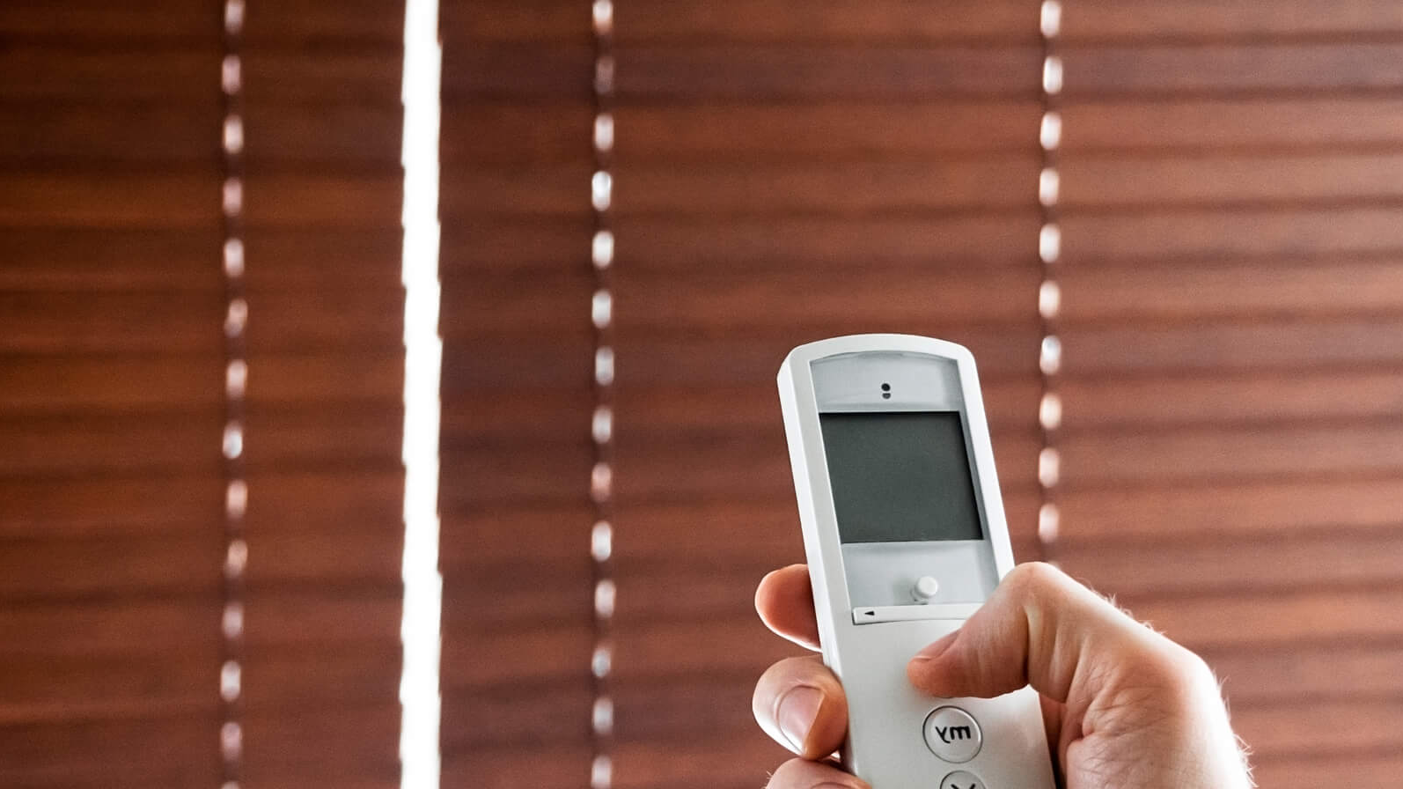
Grasp planning: width of the remote control display screen at 901,477 (centimetres)? Round it.
Answer: 3 cm
